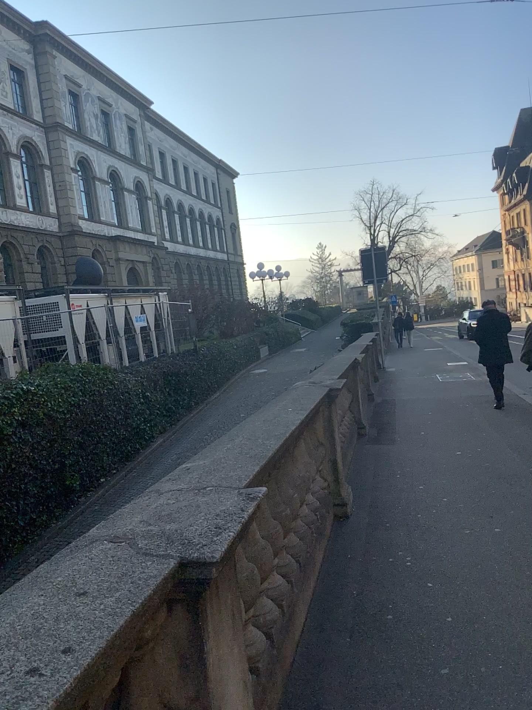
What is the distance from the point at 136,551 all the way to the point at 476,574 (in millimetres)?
2731

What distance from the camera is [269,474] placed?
106 inches

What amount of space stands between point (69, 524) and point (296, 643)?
1595 millimetres

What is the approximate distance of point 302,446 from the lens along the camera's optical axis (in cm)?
382

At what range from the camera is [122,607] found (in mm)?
1104

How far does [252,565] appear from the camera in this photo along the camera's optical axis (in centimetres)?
203

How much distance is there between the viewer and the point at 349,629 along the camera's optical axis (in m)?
2.93

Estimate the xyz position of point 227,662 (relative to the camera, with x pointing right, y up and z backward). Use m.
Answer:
(-0.11, -0.89, -1.66)

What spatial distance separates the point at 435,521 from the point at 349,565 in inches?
37.9

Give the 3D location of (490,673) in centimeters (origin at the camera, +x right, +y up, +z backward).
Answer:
(97, -141, -253)

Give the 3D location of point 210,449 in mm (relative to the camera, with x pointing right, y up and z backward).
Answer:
(-214, -403, -2322)

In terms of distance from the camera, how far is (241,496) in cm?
177

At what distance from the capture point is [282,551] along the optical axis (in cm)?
291

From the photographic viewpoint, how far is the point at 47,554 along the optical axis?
1384mm

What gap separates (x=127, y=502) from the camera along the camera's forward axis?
1809 millimetres
